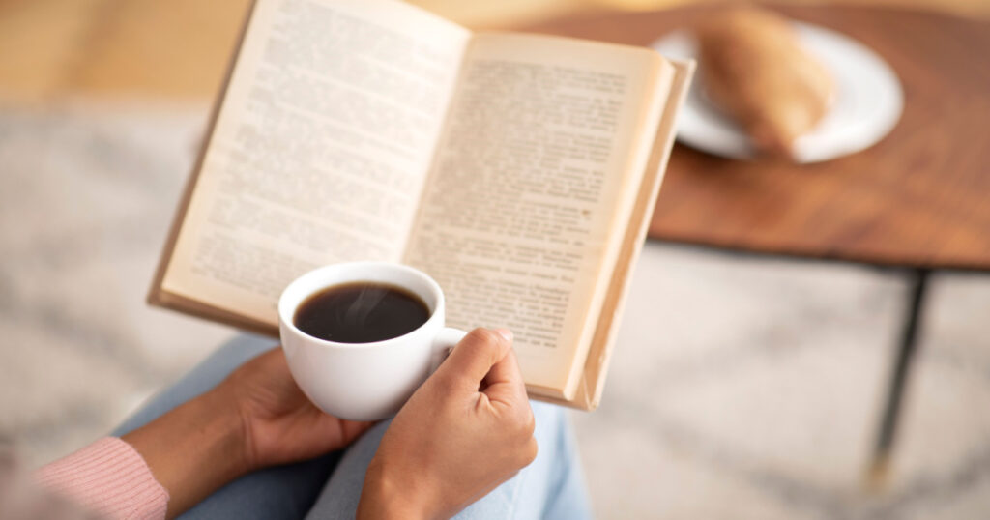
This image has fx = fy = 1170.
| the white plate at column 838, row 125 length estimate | 182 mm |
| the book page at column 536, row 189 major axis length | 201 mm |
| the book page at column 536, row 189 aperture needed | 119 mm |
